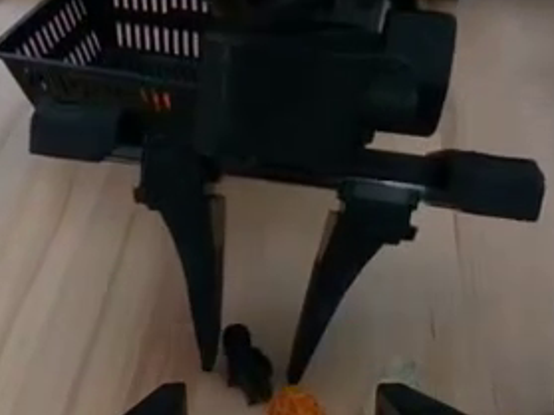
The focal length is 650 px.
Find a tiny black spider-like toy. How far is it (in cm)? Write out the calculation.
Pixel: (249, 370)
Edges: (244, 327), (252, 404)
Size in pixels = √((252 − 244)² + (404 − 327)²) = 77 px
Physical size ≈ 3.3 cm
Depth = focal length × physical size ÷ size in pixels = 650 × 3.3 ÷ 77 = 27.9 cm
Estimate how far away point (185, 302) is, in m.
0.29
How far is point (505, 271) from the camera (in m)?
0.30
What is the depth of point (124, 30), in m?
0.43
